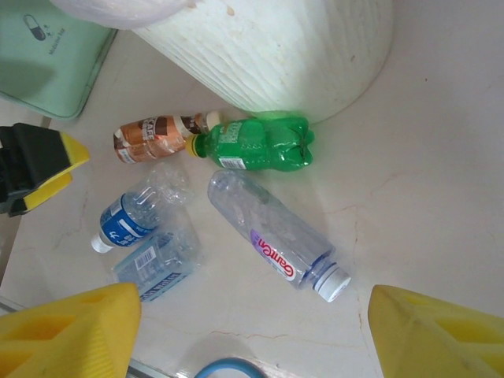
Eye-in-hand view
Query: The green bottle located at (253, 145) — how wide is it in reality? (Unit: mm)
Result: 56 mm.
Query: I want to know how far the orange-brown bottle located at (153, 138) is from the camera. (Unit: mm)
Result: 416 mm.
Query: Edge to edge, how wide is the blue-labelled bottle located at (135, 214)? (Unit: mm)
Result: 61 mm.
